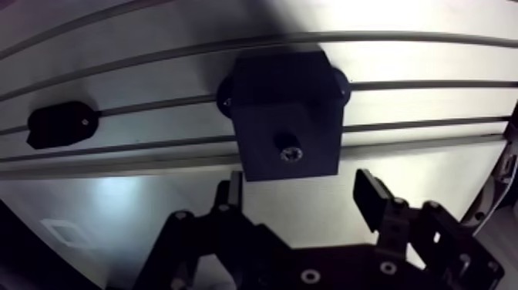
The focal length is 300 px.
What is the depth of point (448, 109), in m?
0.259
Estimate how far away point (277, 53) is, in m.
0.231
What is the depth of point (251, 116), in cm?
19.2
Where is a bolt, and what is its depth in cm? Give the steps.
Position in the image: (292, 153)
Edges: (280, 154), (302, 154)
Apparent span = 302 - 280 = 22 px
Actual span ~ 1.6 cm
Distance = focal length * actual span / apparent span = 300 * 1.6 / 22 = 21.8 cm
